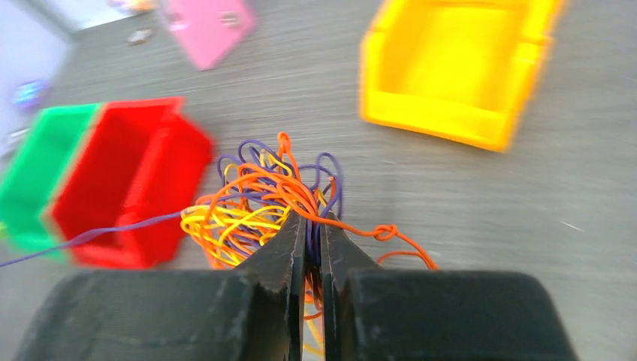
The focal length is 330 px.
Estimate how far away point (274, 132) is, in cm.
36.7
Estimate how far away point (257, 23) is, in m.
0.47
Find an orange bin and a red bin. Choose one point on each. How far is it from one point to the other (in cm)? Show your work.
Orange bin: pixel (454, 52), depth ≈ 32.1 cm
Red bin: pixel (127, 150), depth ≈ 39.7 cm
Gap across the image ≈ 38.2 cm
Depth gap = 39.7 − 32.1 = 7.6 cm
Total distance = √(gap across the image² + depth gap²) = √(38.2² + 7.6²) = 38.9 cm
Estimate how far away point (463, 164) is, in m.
0.28
